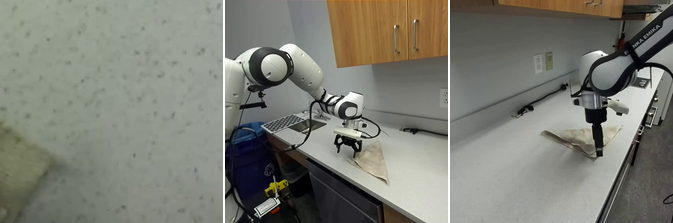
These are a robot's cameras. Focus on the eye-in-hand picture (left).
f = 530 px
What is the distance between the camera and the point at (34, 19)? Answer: The camera's distance to the point at (34, 19) comes out to 19.7 centimetres.
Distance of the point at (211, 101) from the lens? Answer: Judging by eye, the point at (211, 101) is 24.3 centimetres from the camera.
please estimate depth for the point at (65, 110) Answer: The point at (65, 110) has a depth from the camera of 21.1 centimetres.
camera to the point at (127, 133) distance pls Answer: The range from the camera to the point at (127, 133) is 22.7 centimetres.
